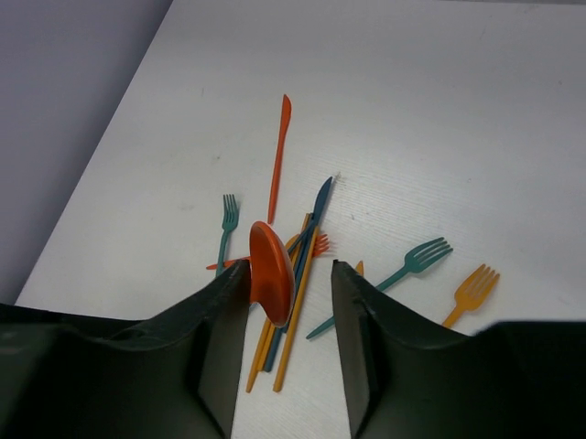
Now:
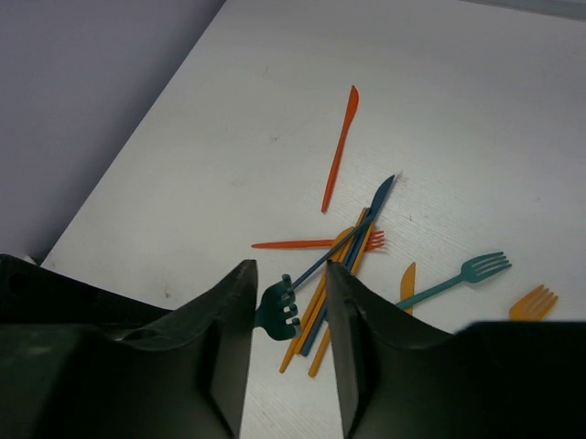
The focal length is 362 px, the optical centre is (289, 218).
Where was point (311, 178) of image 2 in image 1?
[255, 192]
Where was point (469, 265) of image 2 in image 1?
[411, 255]
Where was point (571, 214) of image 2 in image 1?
[501, 190]
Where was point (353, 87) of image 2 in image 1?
[285, 96]
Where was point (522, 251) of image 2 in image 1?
[460, 233]
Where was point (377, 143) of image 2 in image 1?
[313, 147]
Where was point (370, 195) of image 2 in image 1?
[312, 200]
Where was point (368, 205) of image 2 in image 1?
[311, 210]
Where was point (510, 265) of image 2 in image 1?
[451, 249]
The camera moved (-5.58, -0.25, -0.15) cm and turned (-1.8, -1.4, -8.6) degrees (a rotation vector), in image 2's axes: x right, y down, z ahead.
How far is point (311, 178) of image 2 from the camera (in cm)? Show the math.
Same point in image 1: (255, 192)
Lens distortion: small
With the camera's turn undone = (255, 192) rotated by (1.8, 1.4, 8.6) degrees = (269, 176)
Disparity in x = 269 - 311 = -42 px
Pixels from centre = 269 - 289 = -20 px
Depth = (focal length * move right - pixels from centre * move ahead) / disparity = (362 * (-5.58) - (-20) * (-0.15)) / (-42) = (-2019.96 - 3) / (-42) = -2022.96 / (-42) = 48.2 cm
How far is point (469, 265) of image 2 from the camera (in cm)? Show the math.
Same point in image 1: (411, 255)
Lens distortion: small
With the camera's turn undone = (411, 255) rotated by (1.8, 1.4, 8.6) degrees = (414, 262)
Disparity in x = 414 - 469 = -55 px
Pixels from centre = 414 - 289 = 125 px
Depth = (focal length * move right - pixels from centre * move ahead) / disparity = (362 * (-5.58) - 125 * (-0.15)) / (-55) = (-2019.96 - (-18.75)) / (-55) = -2001.21 / (-55) = 36.4 cm
